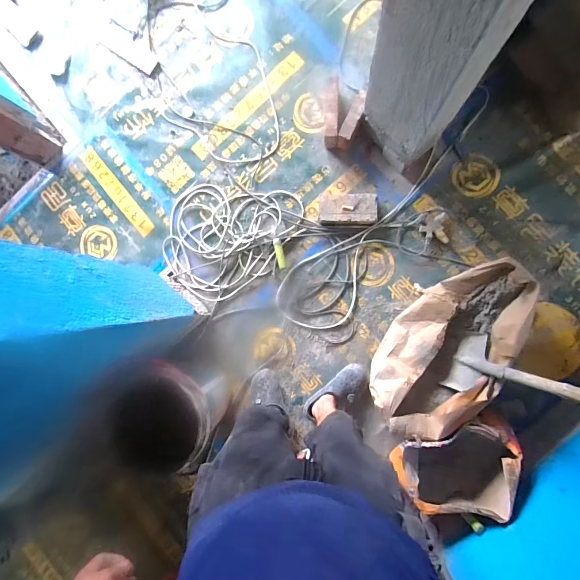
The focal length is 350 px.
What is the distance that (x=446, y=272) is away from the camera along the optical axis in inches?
49.02

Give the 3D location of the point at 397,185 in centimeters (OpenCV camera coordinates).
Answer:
(39.4, -38.4, 127.6)

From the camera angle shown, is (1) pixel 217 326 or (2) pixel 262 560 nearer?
(2) pixel 262 560

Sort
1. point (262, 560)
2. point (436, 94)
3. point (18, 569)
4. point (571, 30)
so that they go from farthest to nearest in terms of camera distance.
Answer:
point (18, 569)
point (571, 30)
point (436, 94)
point (262, 560)

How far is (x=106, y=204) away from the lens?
1444 millimetres

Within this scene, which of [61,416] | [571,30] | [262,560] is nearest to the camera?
[262,560]

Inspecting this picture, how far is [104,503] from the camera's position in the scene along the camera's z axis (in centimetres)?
133.6

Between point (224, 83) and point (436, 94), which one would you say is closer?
point (436, 94)

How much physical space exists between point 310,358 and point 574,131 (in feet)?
3.83

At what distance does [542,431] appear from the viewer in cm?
115.5

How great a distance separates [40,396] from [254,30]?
5.196 feet

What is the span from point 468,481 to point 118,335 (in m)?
1.31

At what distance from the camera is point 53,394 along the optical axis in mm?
1260

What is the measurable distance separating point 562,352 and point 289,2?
164.6cm

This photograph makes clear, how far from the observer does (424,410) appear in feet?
3.67

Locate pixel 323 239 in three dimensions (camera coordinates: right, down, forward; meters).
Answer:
(0.127, -0.188, 1.306)

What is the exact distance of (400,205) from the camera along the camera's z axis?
50.42 inches

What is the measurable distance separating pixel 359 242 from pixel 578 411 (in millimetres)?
860

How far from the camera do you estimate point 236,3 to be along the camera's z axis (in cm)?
137.3

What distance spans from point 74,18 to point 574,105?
1.92 meters

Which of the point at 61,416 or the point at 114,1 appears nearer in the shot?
the point at 61,416

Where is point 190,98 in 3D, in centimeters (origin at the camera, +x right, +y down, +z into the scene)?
(-40.2, -77.4, 141.2)

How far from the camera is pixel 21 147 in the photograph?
4.442 ft
